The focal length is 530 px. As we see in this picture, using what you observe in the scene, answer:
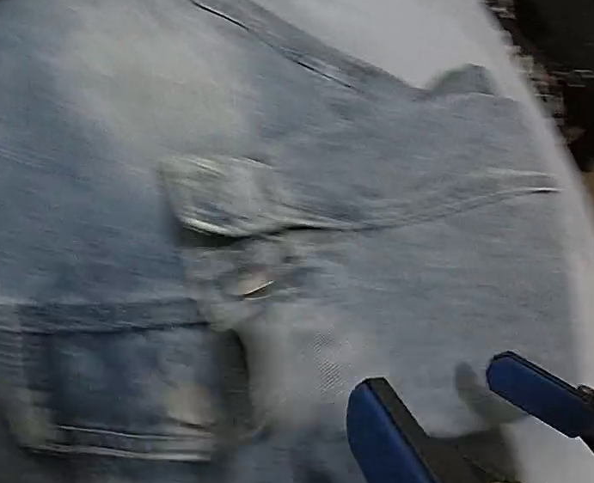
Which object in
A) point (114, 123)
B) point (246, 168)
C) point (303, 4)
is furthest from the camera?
point (303, 4)

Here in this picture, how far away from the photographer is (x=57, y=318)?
0.15m

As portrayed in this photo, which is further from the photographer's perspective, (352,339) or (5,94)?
(352,339)

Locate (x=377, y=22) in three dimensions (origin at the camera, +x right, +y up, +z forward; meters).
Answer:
(0.072, 0.171, 0.396)

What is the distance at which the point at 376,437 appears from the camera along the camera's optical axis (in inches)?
3.96

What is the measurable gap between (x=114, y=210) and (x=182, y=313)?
4.6cm

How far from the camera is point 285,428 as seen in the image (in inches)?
7.46

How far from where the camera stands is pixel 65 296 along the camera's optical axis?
0.16m

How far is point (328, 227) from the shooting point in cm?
25.0

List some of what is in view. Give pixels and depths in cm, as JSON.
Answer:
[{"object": "light-blue denim jacket", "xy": [2, 142], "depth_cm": 16.7}]

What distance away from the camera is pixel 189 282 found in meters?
0.19

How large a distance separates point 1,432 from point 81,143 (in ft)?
0.37

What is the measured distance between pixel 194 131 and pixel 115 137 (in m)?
0.04

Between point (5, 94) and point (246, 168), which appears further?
point (246, 168)

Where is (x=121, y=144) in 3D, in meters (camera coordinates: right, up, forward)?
(-0.069, 0.039, 0.200)

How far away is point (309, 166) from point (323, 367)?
0.10m

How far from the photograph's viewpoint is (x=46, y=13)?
0.680 ft

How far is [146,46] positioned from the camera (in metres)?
0.24
